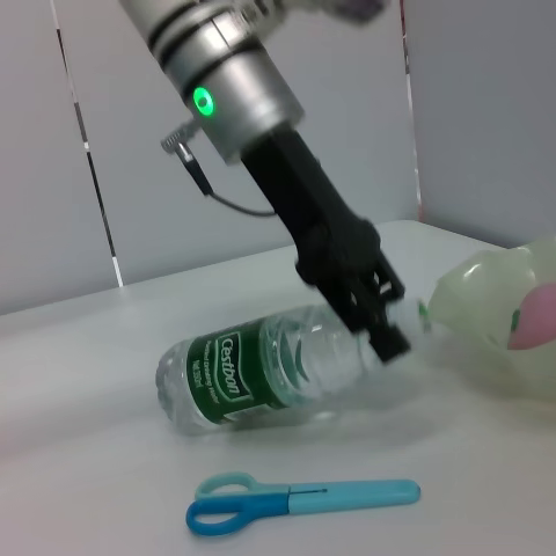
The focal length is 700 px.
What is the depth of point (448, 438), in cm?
42.3
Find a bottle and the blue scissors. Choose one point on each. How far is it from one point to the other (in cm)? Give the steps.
Bottle: at (295, 358), depth: about 42.3 cm
Blue scissors: at (262, 500), depth: about 37.8 cm
Offset in the image plane: about 7.3 cm
Depth offset = 42.3 - 37.8 = 4.5 cm
Straight-line distance = sqrt(offset in the image plane^2 + depth offset^2) = sqrt(7.3^2 + 4.5^2) = 8.6 cm
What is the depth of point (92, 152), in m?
0.803
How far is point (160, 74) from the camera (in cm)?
80.0
